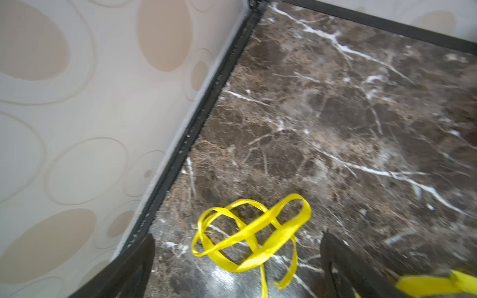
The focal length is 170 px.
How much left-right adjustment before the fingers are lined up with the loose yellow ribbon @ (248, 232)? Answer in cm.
1.8 cm to the right.
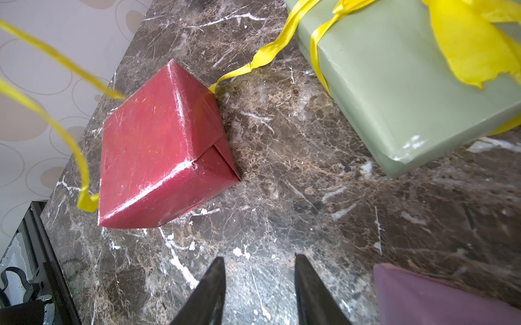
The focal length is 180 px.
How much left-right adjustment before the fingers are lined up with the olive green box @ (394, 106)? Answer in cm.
8.0 cm to the right.
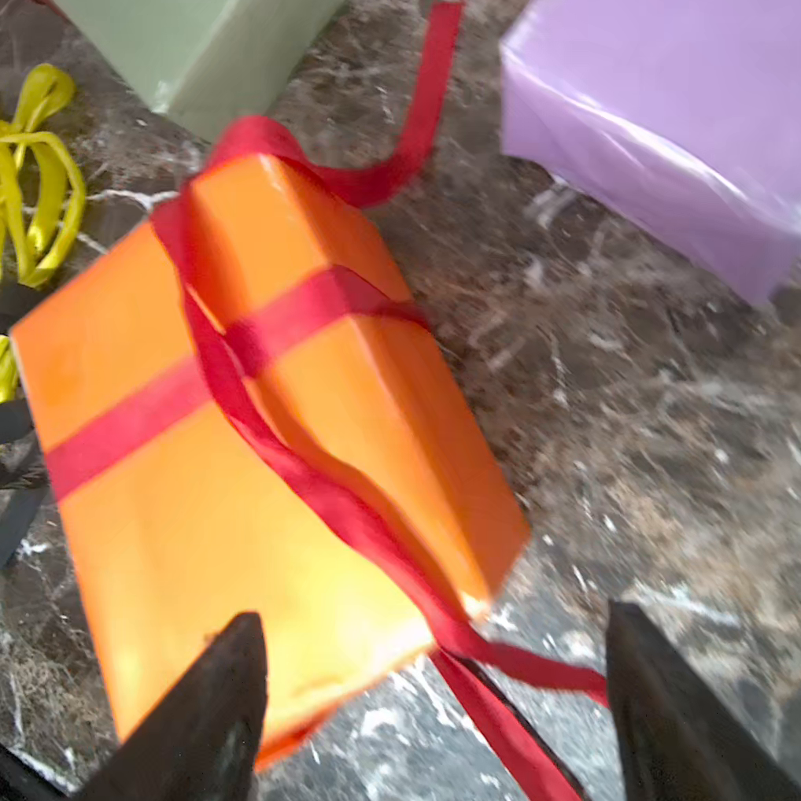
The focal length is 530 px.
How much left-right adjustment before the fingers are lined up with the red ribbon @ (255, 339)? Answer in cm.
6.3 cm to the left.
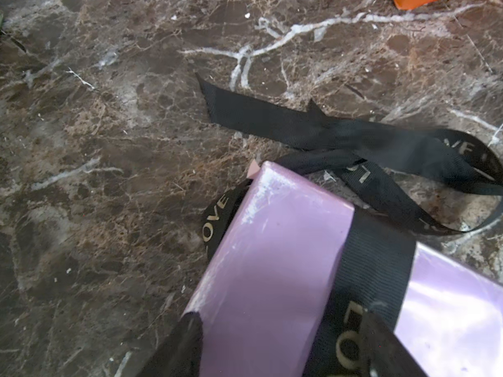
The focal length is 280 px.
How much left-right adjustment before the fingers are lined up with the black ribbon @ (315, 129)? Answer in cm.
2.5 cm to the right.
